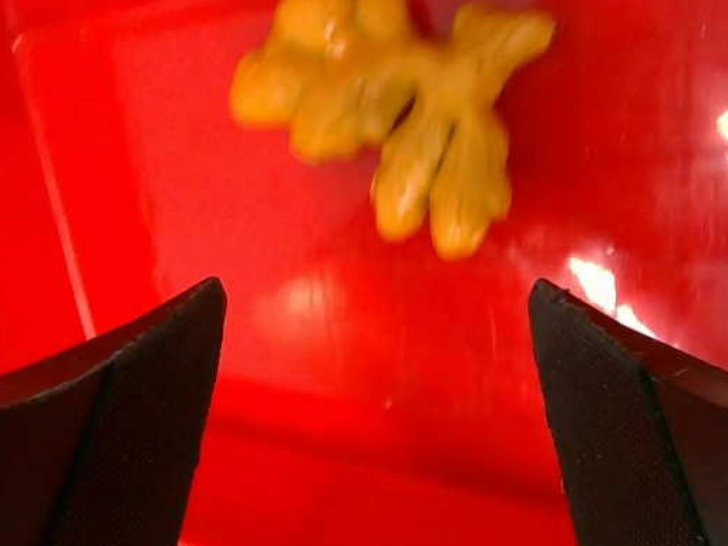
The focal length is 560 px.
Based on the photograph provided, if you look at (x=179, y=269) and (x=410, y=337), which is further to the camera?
(x=179, y=269)

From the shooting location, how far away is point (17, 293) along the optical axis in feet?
1.130

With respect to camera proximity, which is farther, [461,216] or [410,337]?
[410,337]

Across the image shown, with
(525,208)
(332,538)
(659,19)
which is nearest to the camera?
(659,19)

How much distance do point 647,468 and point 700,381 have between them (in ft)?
0.051

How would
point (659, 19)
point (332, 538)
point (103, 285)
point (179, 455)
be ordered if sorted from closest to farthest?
point (179, 455)
point (659, 19)
point (332, 538)
point (103, 285)

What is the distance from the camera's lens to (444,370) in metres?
0.258

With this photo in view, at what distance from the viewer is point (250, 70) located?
23.4 cm

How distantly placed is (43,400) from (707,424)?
88mm

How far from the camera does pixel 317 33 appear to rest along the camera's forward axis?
8.54 inches

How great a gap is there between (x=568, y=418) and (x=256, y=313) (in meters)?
0.208

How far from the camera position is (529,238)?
0.223 metres

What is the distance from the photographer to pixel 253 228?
0.938 feet

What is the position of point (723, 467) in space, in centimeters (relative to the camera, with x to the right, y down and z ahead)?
(4.4, 2.4, 6.7)

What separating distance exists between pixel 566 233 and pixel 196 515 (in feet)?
0.750

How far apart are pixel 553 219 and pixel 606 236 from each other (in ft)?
0.067

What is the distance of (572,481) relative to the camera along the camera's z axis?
118 mm

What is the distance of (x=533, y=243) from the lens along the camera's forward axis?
0.731 ft

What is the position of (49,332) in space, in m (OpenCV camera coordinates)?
(-0.203, 0.038, 0.361)

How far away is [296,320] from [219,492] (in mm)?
102

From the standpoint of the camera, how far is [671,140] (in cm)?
19.1

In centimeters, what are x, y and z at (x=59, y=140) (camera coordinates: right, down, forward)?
(-18.4, -8.0, 33.5)

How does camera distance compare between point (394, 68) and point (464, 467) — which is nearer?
point (394, 68)
